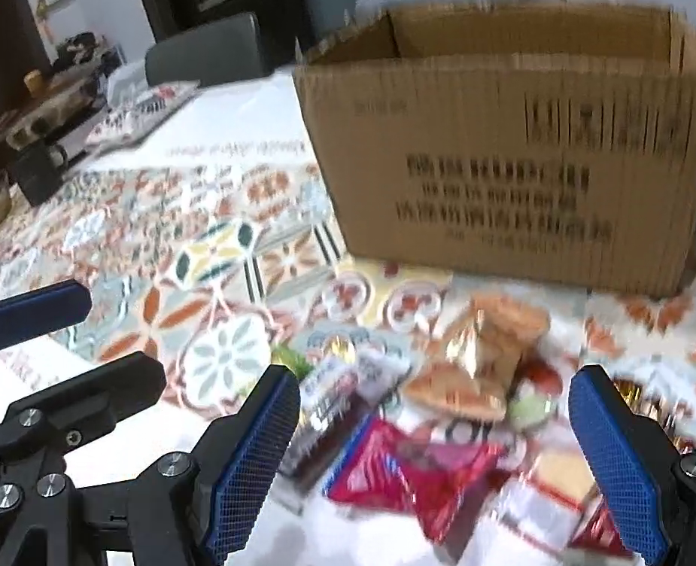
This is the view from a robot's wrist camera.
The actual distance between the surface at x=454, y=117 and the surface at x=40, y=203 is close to 79.2 cm.
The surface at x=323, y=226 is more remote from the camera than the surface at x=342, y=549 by 19.1 cm.
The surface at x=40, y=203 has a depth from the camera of 70.4 cm.
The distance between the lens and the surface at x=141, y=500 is 7.5 cm.
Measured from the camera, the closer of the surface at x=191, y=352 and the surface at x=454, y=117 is the surface at x=454, y=117.
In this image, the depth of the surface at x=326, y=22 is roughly 154.3 cm.
